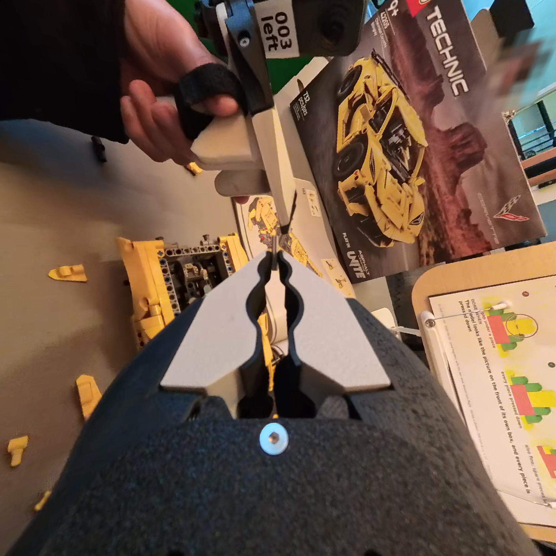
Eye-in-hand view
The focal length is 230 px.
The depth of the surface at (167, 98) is 169 mm.
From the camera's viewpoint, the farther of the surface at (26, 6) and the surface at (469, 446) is the surface at (26, 6).
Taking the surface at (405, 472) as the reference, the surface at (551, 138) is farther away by 3100 mm.
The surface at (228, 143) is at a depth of 146 mm.
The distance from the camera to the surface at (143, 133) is 173 mm.
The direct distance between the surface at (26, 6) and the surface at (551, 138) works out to 5173 mm.
